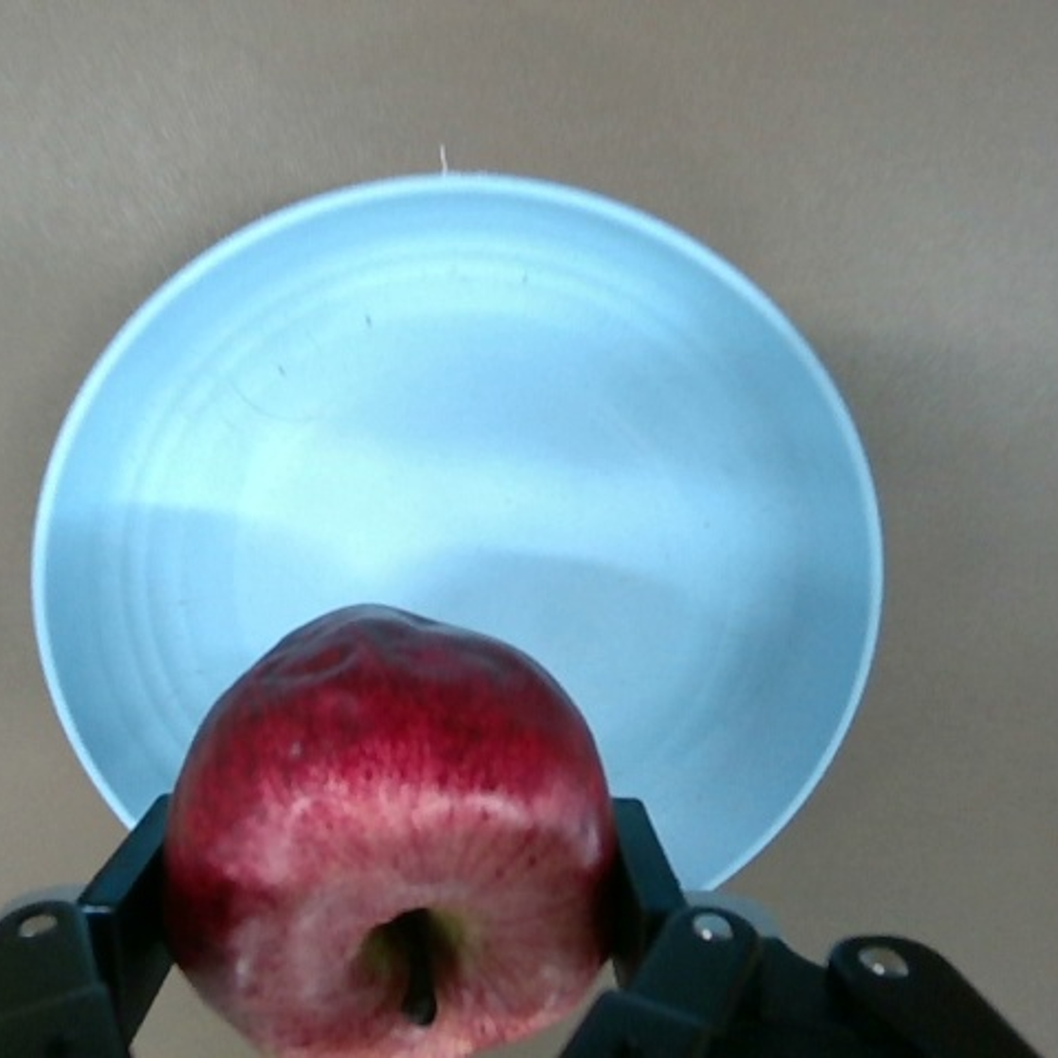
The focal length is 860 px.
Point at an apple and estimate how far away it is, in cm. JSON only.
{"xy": [393, 836], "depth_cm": 11.3}
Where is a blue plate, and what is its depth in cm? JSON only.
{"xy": [492, 406], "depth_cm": 20.8}
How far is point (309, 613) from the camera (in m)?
0.223
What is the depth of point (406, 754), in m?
0.116
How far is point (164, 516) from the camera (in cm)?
20.8
